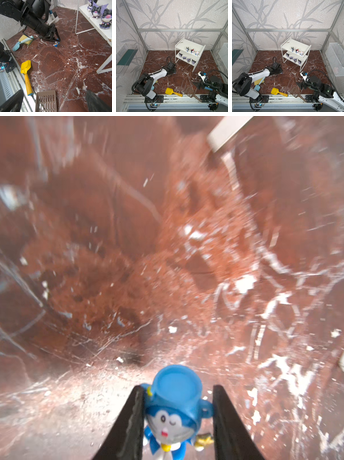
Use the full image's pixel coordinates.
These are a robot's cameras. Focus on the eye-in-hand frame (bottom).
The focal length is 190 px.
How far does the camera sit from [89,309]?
0.127 meters

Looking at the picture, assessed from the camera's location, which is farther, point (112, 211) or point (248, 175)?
point (248, 175)

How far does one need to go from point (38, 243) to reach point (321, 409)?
1.067ft

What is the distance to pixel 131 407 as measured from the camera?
78 millimetres

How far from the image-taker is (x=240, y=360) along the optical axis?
175mm

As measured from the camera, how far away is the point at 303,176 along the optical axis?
0.637 ft

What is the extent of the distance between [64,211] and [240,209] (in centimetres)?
13.4

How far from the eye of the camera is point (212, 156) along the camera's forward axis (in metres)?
0.153

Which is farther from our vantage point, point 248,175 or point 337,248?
point 337,248

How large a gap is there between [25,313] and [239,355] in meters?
0.163

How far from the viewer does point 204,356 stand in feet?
0.526

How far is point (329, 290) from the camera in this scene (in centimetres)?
22.1

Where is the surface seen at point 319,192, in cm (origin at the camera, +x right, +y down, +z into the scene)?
(16.2, -9.8, 20.5)

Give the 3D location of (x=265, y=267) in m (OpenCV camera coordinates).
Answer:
(0.090, -0.018, 0.181)

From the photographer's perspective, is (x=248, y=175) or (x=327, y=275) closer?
(x=248, y=175)

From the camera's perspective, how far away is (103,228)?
0.417 ft

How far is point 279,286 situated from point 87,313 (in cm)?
17.5
